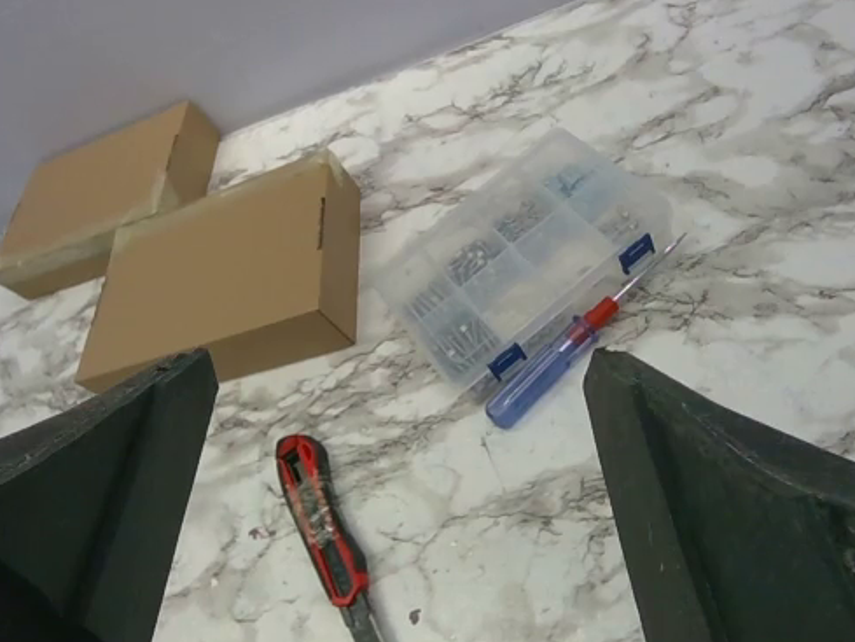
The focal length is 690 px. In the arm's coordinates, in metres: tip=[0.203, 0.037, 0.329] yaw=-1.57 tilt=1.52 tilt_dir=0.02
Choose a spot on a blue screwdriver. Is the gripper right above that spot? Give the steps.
Blue screwdriver: pixel (542, 371)
Going straight down, the gripper lands at: (653, 628)
Offset right in the picture: about -0.038 m
Offset up in the picture: about 0.163 m
Picture right, in the arm's axes = (cos(yaw), sin(yaw)) = (cos(-1.57), sin(-1.57)) = (0.001, -1.000)
Picture up, in the arm's axes = (-sin(yaw), cos(yaw)) = (1.000, 0.001)
Move = offset right * picture right + offset up * picture up = -0.038 * (0.001, -1.000) + 0.163 * (1.000, 0.001) = (0.163, 0.038) m
Target = tip + move = (0.203, 0.037) + (0.163, 0.038) = (0.366, 0.075) m
Distance to move = sqrt(0.163^2 + 0.038^2) = 0.167 m
Lined up (within 0.02 m)? 0.167 >= 0.02, so no
